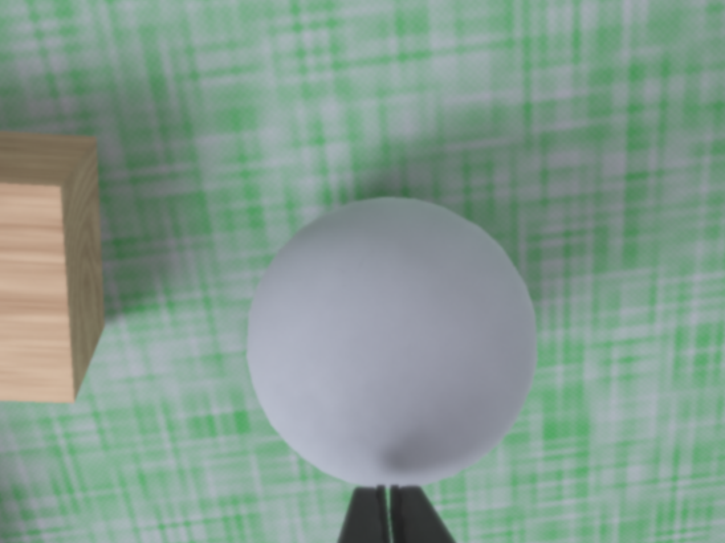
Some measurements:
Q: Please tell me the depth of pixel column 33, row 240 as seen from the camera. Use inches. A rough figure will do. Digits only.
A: 6
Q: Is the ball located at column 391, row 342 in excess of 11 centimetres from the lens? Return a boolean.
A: true
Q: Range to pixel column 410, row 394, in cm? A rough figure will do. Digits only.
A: 14
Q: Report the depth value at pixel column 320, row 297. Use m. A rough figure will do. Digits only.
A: 0.14
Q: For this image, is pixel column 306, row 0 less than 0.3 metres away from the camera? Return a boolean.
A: true
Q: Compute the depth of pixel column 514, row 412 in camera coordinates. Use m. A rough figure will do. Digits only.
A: 0.15
